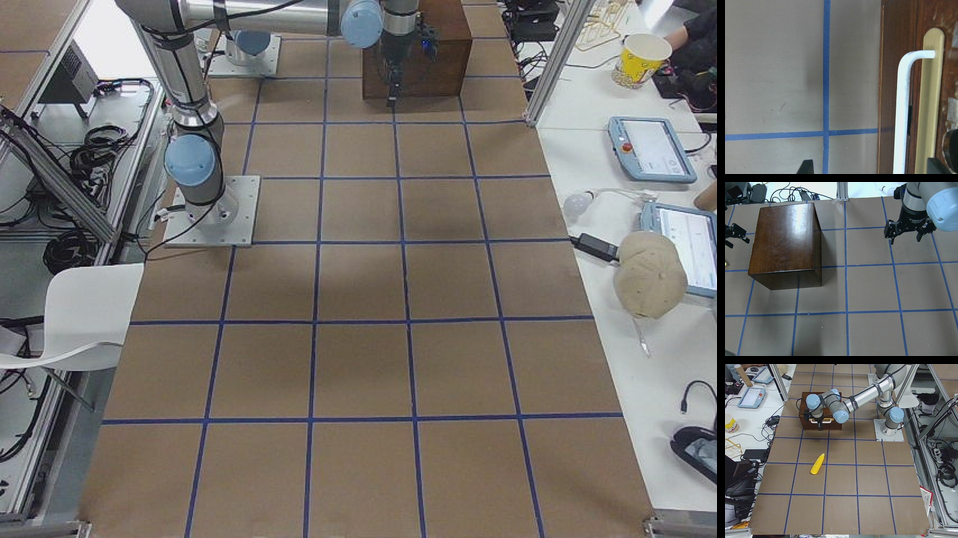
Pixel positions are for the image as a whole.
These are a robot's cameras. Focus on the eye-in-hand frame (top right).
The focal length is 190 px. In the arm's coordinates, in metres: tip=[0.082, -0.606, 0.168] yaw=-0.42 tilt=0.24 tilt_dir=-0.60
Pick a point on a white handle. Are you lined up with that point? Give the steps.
White handle: at (903, 119)
Spot straight below the gripper: (838, 114)
Offset right in the image: about 0.040 m
Offset up in the image: about 0.031 m (measured in the arm's xy plane; from this camera angle, the point appears below the landing spot)
Image right, in the arm's axes = (cos(yaw), sin(yaw)) = (cos(-0.42), sin(-0.42)) = (0.913, -0.408)
Image up, in the arm's axes = (-sin(yaw), cos(yaw)) = (0.408, 0.913)
Move = offset right * image right + offset up * image up = 0.040 * (0.913, -0.408) + 0.031 * (0.408, 0.913) = (0.049, 0.012) m
Goal = tip + move = (0.082, -0.606) + (0.049, 0.012) = (0.131, -0.594) m
Distance to move = sqrt(0.049^2 + 0.012^2) = 0.050 m
Lined up (within 0.02 m)? 0.050 >= 0.02, so no
